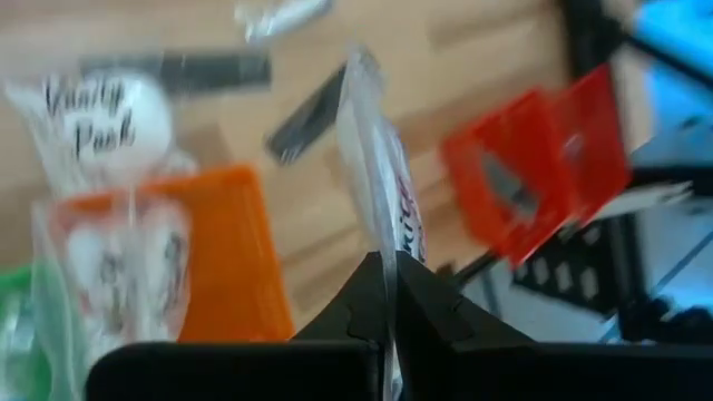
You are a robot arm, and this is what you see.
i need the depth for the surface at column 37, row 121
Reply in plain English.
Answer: From where the picture was taken, the surface at column 37, row 121 is about 8.4 inches away.
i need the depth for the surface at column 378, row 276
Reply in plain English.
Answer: From where the picture was taken, the surface at column 378, row 276 is about 3.3 inches away.
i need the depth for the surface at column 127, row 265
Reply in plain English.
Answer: From where the picture was taken, the surface at column 127, row 265 is about 7.7 inches away.
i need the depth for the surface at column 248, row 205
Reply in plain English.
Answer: From where the picture was taken, the surface at column 248, row 205 is about 10.3 inches away.
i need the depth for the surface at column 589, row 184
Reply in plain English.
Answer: From where the picture was taken, the surface at column 589, row 184 is about 17.7 inches away.
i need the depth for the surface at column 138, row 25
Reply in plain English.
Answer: From where the picture was taken, the surface at column 138, row 25 is about 9.8 inches away.
